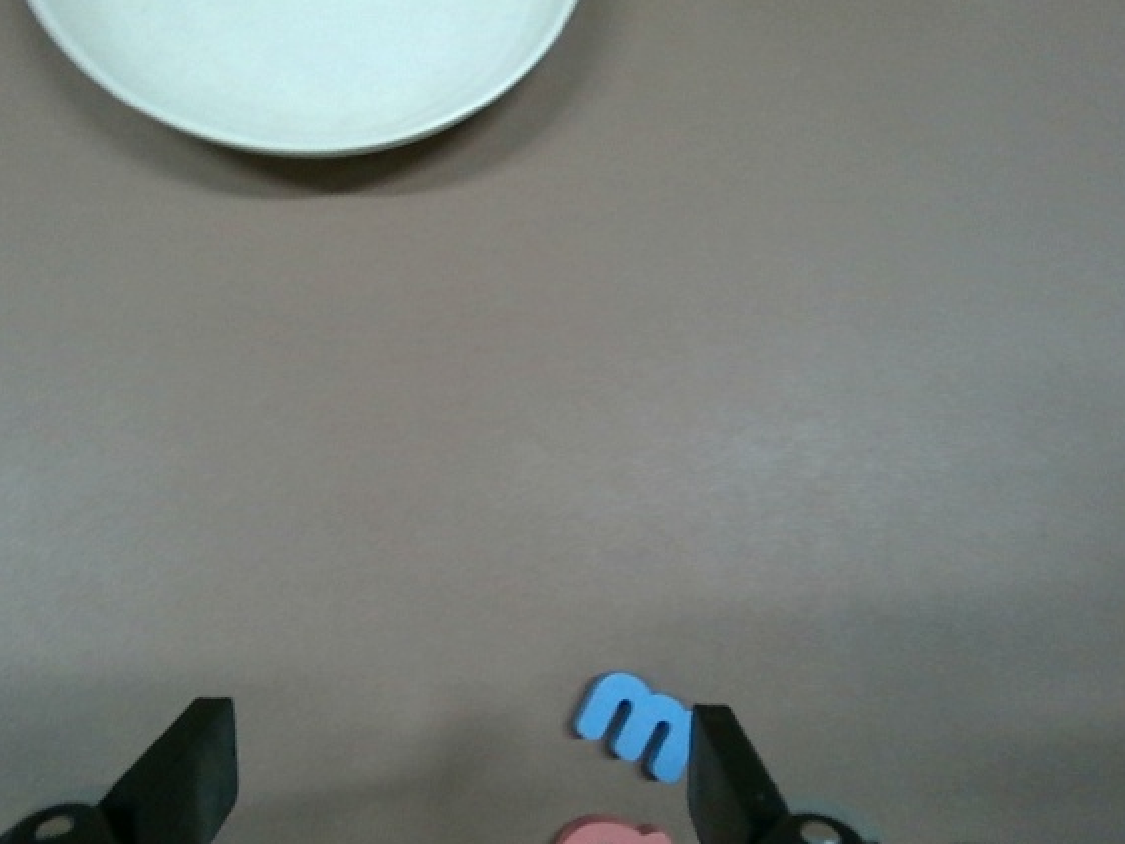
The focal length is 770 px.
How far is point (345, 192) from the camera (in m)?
0.271
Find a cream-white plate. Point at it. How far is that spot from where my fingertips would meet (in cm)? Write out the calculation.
Where the fingertips would meet: at (463, 742), depth ≈ 16.4 cm
Cream-white plate: at (263, 58), depth ≈ 27.3 cm
Forward = object depth − fingertip depth = 27.3 − 16.4 = 10.9 cm
Right of the fingertips ≈ -7.8 cm
Down from the fingertips ≈ -20.2 cm
Distance = √(forward² + right² + down²) = √(10.9² + (-7.8)² + (-20.2)²) = 24.2 cm
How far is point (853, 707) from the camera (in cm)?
25.7
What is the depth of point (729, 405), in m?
0.271
